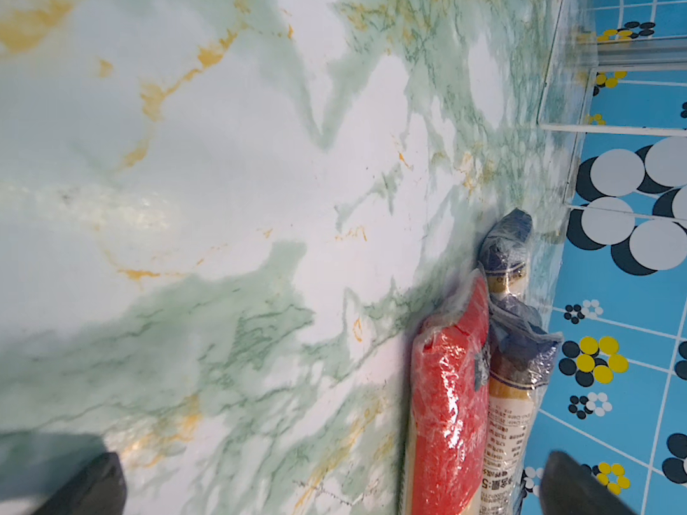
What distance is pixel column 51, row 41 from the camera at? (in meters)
Looks like 0.070 meters.
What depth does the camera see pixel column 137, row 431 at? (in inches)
Its depth is about 4.0 inches.
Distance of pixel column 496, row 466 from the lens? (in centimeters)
It's roughly 28.5 centimeters from the lens.
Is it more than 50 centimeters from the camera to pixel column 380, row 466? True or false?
False.
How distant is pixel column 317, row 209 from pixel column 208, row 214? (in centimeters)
approx 4.5 centimeters
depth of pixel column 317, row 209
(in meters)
I'd estimate 0.143 meters.
